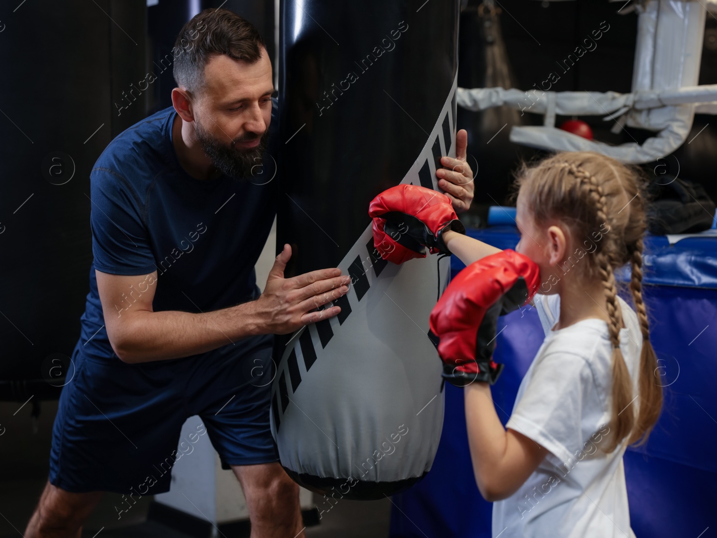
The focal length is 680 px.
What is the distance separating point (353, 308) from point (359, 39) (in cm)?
42

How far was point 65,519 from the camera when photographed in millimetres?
1498

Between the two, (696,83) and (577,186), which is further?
(696,83)

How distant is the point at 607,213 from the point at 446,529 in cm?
135

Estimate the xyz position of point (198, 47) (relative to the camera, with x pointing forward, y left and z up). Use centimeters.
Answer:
(122, 29, 40)

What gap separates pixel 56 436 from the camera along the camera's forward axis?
59.1 inches

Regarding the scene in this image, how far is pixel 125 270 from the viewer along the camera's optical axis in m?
1.28

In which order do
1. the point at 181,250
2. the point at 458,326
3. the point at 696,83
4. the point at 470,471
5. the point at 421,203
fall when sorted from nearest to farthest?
the point at 458,326 < the point at 421,203 < the point at 181,250 < the point at 470,471 < the point at 696,83

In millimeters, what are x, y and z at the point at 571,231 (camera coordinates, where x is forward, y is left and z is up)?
(900, -284, 50)

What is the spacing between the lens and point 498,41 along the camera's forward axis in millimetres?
2791

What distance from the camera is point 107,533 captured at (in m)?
2.20

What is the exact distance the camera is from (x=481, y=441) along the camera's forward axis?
837 millimetres

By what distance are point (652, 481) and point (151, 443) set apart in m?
1.14

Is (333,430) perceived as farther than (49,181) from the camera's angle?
No

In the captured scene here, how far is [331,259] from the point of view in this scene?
1.11 meters

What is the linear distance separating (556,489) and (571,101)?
189cm

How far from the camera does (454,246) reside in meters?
1.05

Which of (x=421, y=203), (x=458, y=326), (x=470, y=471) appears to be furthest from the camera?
(x=470, y=471)

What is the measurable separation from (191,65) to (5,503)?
6.30ft

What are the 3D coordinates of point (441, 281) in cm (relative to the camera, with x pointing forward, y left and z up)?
(118, -14, -2)

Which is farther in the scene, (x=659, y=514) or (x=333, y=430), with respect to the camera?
(x=659, y=514)

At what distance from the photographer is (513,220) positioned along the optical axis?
97.7 inches

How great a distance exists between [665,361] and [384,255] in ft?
2.66
